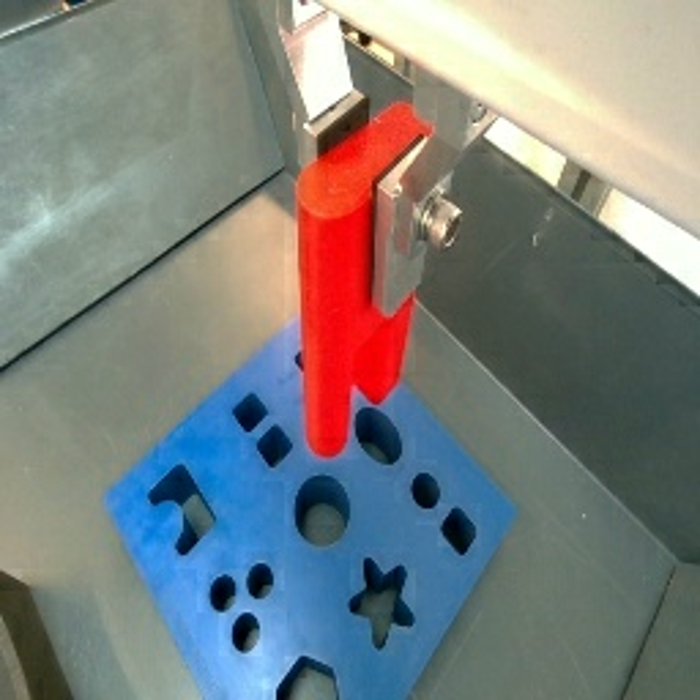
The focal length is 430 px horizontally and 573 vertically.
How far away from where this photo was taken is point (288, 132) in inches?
21.46

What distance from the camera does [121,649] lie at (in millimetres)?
324

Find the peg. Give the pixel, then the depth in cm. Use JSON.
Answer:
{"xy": [343, 288], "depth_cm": 13.0}

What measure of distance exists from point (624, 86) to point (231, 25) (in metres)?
0.546

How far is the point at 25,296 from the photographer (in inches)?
16.82

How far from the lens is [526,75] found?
0.066 metres

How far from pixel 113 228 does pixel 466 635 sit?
0.460 metres

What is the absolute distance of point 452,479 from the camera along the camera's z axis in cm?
34.3

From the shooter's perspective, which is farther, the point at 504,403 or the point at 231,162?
the point at 231,162

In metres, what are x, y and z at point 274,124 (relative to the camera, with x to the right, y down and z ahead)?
(-0.088, -0.222, 0.557)

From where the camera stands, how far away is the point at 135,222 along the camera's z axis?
1.563 ft

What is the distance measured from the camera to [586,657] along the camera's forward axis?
0.336 meters

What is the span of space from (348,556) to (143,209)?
366mm

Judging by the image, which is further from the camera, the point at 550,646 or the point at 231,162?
the point at 231,162

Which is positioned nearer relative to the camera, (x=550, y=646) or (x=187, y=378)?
(x=550, y=646)

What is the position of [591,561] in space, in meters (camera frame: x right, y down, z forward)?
(0.218, 0.139, 0.368)

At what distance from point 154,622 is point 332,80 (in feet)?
1.101

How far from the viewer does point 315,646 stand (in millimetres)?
287

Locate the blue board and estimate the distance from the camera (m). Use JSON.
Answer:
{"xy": [247, 520], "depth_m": 0.321}
